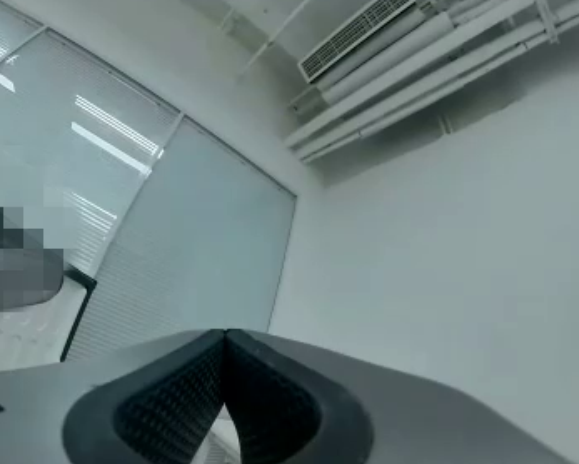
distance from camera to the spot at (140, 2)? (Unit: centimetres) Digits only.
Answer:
126.3
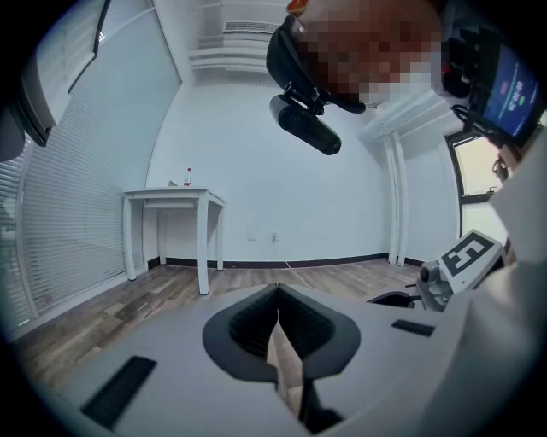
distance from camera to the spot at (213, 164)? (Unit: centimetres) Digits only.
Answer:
134.0
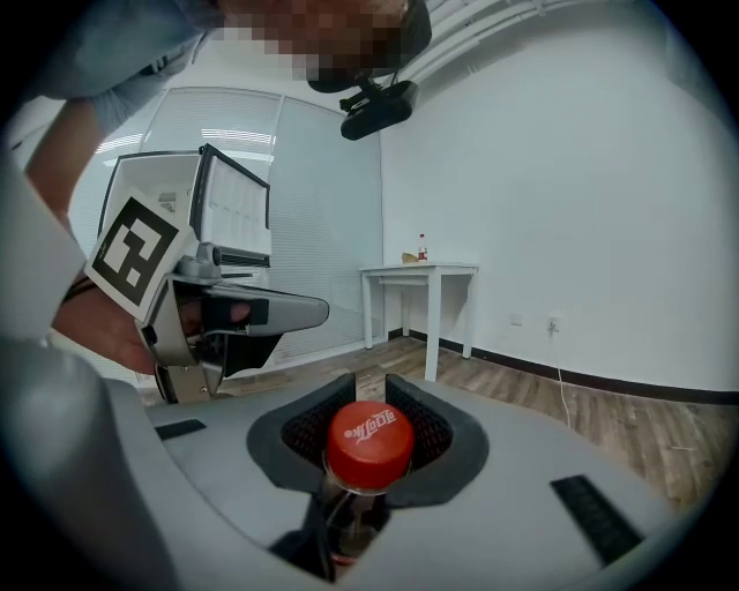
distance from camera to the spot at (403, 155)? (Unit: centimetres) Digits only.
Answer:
168.5
